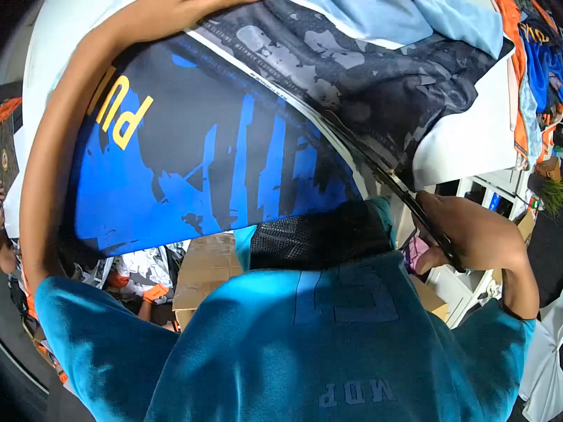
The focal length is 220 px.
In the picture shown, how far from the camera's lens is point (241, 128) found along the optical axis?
0.150 m

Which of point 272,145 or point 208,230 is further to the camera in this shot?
point 208,230

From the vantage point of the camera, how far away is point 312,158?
0.174 meters

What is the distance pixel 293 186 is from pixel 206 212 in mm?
79

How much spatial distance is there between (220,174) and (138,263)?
47.35 inches

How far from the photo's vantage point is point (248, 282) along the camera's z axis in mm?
261

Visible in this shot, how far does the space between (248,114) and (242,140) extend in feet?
0.067

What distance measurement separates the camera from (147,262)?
1024mm

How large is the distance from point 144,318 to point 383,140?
1236 mm

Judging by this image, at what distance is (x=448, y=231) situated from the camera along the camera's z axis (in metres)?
0.148

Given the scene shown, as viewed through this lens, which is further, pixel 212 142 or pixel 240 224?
pixel 240 224

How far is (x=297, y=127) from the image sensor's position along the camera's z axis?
0.156 m

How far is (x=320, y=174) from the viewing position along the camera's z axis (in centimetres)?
18.3

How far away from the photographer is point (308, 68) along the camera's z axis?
0.458 feet

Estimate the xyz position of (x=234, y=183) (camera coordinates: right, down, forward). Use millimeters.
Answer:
(-38, -22, 172)

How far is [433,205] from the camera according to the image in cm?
16.5

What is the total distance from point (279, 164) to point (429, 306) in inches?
45.88

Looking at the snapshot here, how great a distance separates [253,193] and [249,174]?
0.72 inches

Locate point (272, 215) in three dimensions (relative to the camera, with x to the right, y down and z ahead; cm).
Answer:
(-0.9, 0.4, 19.8)

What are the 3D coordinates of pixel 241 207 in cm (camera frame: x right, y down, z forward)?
(-3.5, -0.3, 18.6)
